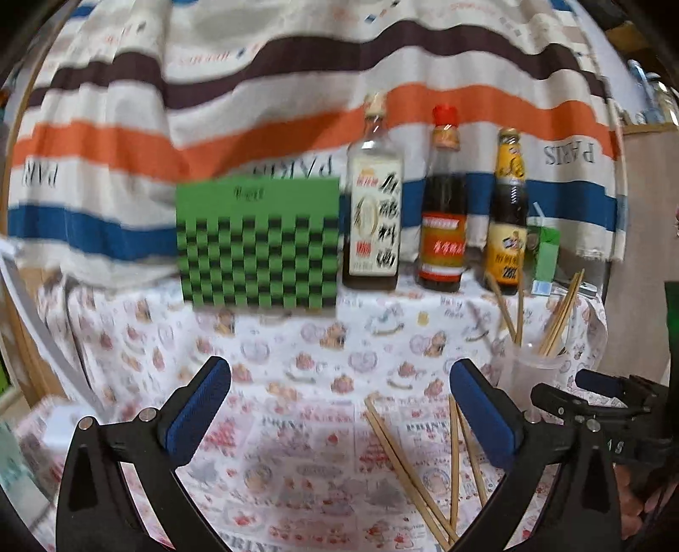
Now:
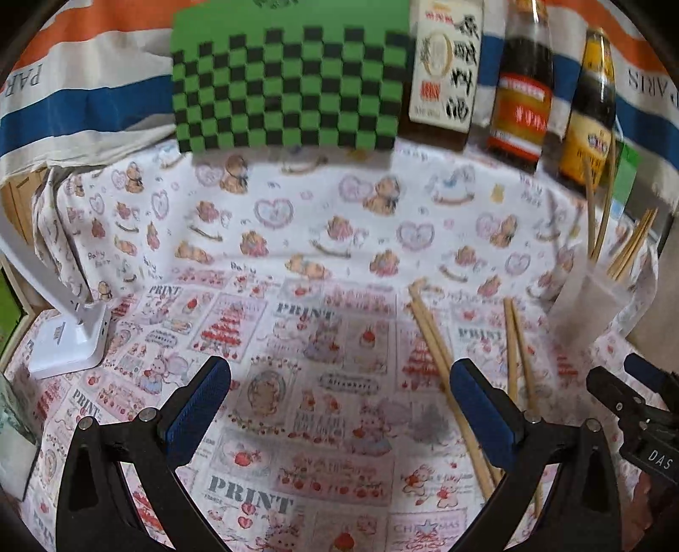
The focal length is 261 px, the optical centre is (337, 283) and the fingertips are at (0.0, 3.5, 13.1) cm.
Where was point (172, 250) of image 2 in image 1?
[175, 374]
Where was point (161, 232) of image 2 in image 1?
[166, 357]
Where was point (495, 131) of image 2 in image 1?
[421, 264]
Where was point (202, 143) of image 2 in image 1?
[201, 298]
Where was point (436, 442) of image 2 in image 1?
[389, 504]
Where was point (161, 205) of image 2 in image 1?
[166, 337]
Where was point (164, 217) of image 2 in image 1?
[169, 347]
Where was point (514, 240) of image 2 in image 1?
[446, 348]
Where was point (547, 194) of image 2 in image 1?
[468, 305]
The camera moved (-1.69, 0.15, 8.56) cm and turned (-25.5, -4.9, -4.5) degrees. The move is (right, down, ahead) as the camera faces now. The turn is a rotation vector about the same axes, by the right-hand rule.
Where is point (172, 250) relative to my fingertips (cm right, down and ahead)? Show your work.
In image 1: (175, 374)
Lens distortion: too large to triangulate
Estimated depth ≈ 24.8 cm
Right of the camera ≈ -18.6 cm
Down from the camera ≈ -3.7 cm
Offset = (right, down, depth) − fingertips = (-18.6, -3.7, 24.8) − (0.0, 3.5, 13.1) = (-18.6, -7.2, 11.7) cm
Would the fingertips close on that exact spot? no
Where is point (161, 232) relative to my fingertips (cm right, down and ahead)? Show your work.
In image 1: (166, 357)
Lens distortion: too large to triangulate
Estimated depth ≈ 23.3 cm
Right of the camera ≈ -19.3 cm
Down from the camera ≈ -5.6 cm
Offset = (right, down, depth) − fingertips = (-19.3, -5.6, 23.3) − (0.0, 3.5, 13.1) = (-19.3, -9.1, 10.2) cm
Would the fingertips close on that exact spot? no
